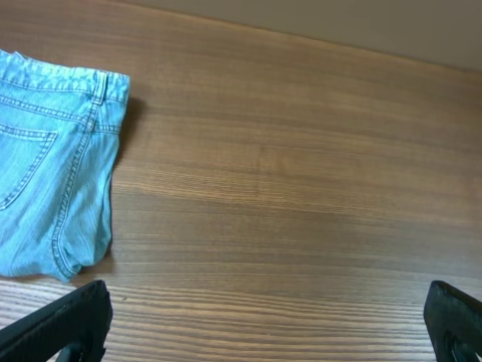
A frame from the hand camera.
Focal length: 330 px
the jeans at (36, 111) side relative to gripper (left/right) - left
the jeans at (36, 111) forward offset from the gripper tips along the approach axis - 334mm
